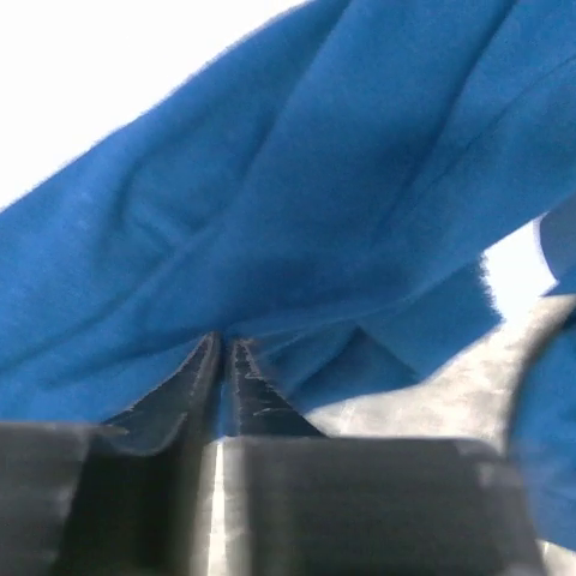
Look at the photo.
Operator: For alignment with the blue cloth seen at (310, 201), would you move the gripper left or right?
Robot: right
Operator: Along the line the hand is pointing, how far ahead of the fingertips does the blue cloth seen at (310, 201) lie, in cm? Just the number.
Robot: 4.6
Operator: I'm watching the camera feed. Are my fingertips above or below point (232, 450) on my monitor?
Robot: above
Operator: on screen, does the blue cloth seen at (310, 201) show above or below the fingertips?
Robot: above
